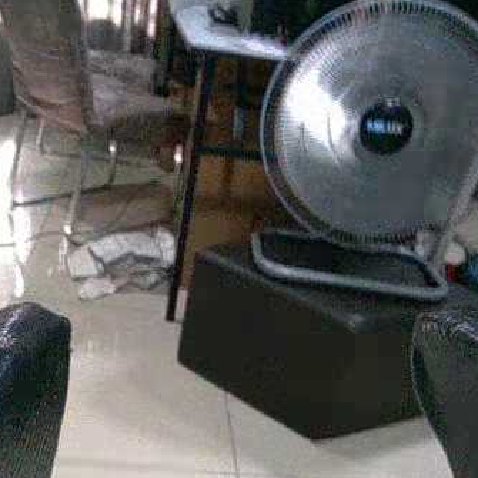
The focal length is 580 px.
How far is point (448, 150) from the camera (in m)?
1.031
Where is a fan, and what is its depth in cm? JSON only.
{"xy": [390, 106], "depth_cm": 101.9}
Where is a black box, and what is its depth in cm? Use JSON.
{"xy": [343, 344], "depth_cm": 103.5}
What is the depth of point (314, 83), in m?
1.045
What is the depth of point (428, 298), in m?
1.099
